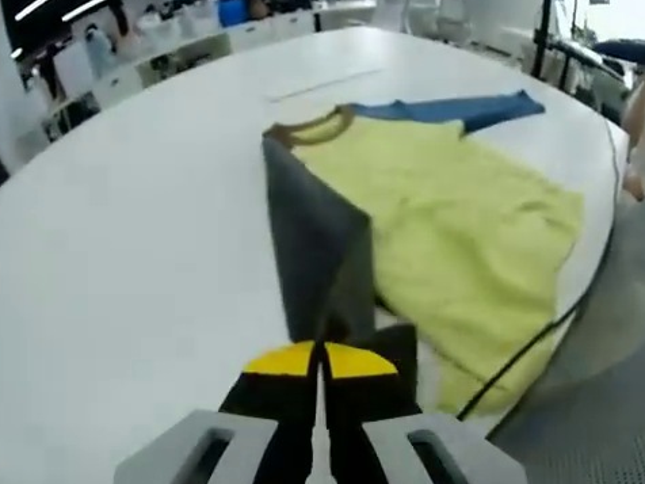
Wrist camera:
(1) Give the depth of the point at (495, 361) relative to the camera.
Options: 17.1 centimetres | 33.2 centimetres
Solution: 17.1 centimetres
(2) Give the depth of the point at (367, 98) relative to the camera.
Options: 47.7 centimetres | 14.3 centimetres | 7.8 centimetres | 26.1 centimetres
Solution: 47.7 centimetres
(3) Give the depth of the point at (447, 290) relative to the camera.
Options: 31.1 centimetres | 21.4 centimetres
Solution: 21.4 centimetres
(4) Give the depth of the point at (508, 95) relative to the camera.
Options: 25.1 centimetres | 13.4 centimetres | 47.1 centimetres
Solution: 47.1 centimetres
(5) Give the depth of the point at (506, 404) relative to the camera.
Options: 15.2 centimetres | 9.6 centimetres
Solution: 15.2 centimetres
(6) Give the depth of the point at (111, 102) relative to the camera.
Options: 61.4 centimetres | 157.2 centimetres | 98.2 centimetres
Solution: 157.2 centimetres
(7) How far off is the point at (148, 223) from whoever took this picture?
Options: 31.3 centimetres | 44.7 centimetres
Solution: 31.3 centimetres
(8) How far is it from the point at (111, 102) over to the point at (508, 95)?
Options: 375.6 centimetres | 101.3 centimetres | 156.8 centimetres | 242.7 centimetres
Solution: 242.7 centimetres
